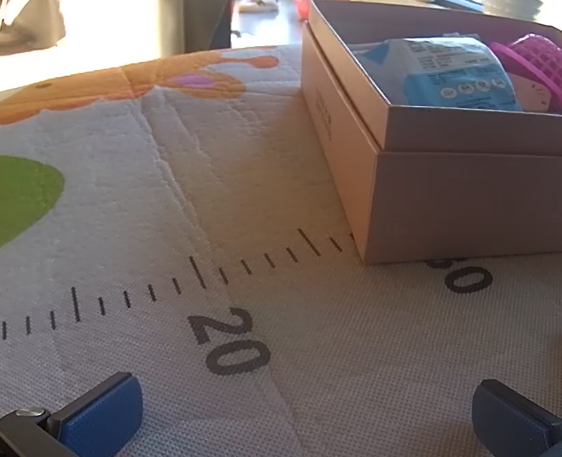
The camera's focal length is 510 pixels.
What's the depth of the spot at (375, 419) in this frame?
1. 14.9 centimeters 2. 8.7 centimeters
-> 1
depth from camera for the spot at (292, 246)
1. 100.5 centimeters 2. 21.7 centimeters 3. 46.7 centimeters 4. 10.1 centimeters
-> 2
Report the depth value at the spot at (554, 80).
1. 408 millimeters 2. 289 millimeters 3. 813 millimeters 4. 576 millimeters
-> 2
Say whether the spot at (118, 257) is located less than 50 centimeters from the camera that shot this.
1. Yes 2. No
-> 1
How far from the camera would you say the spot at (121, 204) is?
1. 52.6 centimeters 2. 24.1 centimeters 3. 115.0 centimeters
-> 2
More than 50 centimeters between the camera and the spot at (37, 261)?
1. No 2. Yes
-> 1
